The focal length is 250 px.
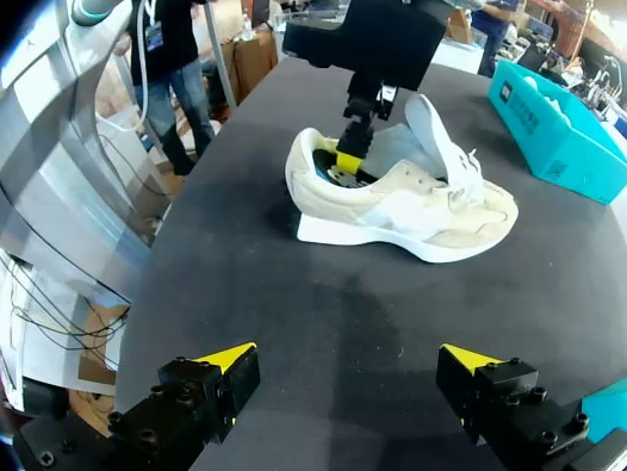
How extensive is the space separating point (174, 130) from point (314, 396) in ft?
4.67

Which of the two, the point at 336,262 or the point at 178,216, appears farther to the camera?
the point at 178,216

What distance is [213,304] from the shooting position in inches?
10.74

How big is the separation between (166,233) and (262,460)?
33.0 centimetres

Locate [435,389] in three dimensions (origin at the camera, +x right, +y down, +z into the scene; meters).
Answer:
(0.119, 0.154, 0.195)

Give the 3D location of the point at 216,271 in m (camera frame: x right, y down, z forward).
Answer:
(-0.123, 0.042, 0.296)

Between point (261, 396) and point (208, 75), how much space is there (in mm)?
2344

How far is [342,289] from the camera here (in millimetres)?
268

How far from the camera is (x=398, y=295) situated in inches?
10.10

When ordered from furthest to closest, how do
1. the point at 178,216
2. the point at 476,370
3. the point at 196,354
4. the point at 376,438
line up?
the point at 178,216, the point at 196,354, the point at 376,438, the point at 476,370

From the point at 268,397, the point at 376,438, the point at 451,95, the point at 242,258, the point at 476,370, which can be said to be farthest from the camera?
the point at 451,95

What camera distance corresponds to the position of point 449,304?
24.2cm

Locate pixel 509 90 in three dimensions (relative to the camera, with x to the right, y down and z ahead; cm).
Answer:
(45.4, -37.8, 39.4)

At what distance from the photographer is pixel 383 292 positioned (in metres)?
0.26

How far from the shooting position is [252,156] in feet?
1.34

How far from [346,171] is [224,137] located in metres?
0.33

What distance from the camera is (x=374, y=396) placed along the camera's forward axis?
0.662 feet

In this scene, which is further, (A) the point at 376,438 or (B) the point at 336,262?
(B) the point at 336,262

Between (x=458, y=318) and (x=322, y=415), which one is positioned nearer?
(x=322, y=415)

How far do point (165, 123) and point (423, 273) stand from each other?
1362 mm

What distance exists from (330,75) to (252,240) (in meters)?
0.53

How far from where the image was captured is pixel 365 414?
193mm

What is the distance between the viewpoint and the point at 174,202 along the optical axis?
0.38 metres
